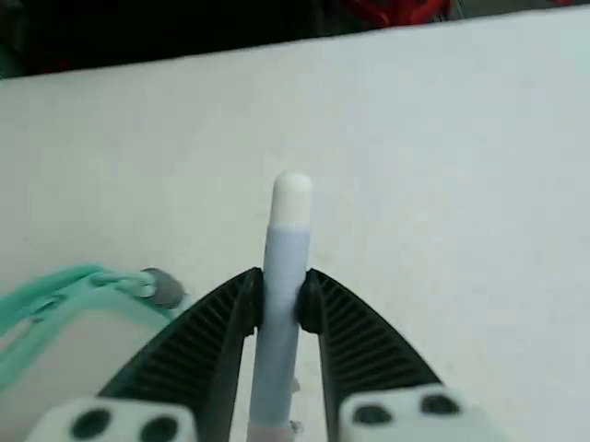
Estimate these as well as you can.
The estimated distance from the pen at pixel (281, 257) to the spot at pixel (377, 63) is 37.8 cm.
A string stretched from the spot at pixel (534, 411) to the spot at pixel (544, 324) would measure 6.9 cm.
As far as I can tell, the pen at pixel (281, 257) is 13.4 cm from the camera.
In this image, the depth of the spot at pixel (544, 324) is roughly 34.4 cm.
Seen from the camera, the spot at pixel (123, 99) lies at a depth of 44.8 cm.
The distance from the camera to the spot at pixel (170, 313) is 34.5 cm.
